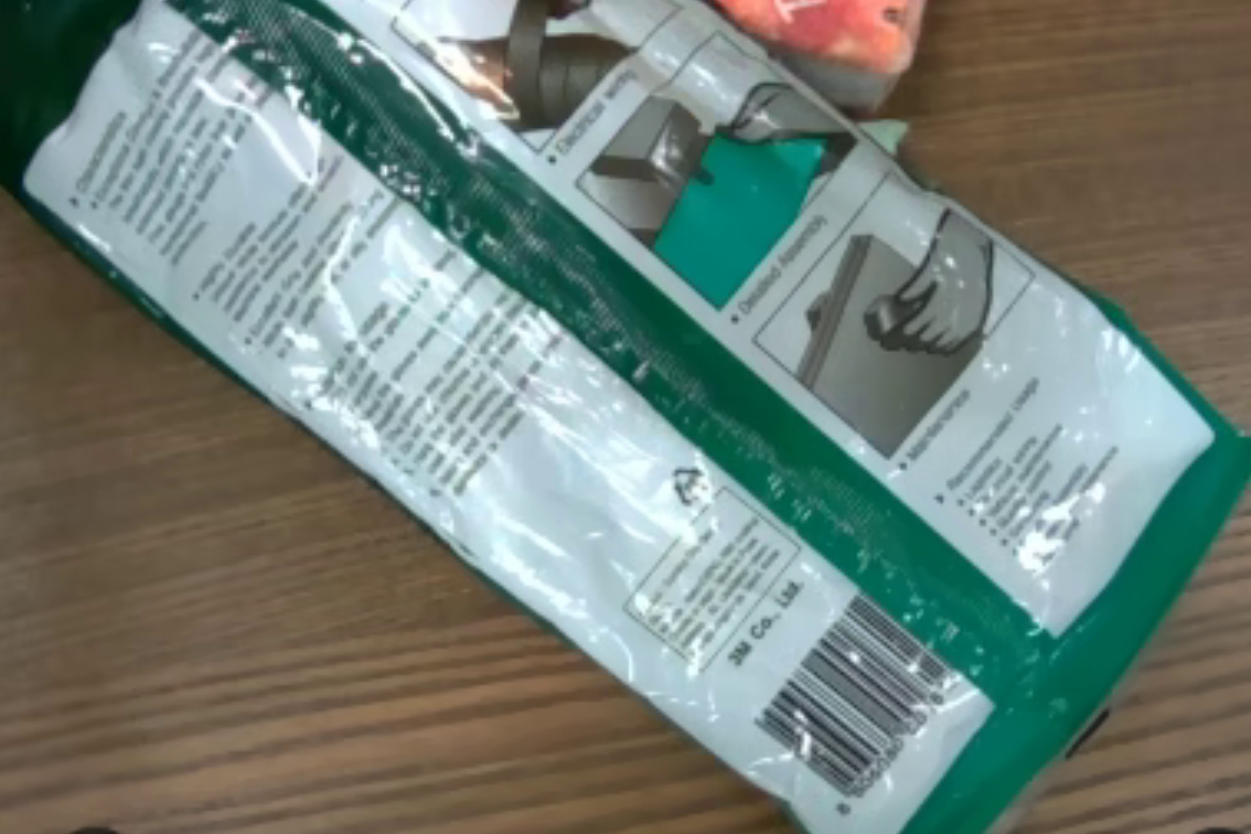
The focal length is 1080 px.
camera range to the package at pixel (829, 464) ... 9 inches.
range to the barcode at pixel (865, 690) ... 9 inches.
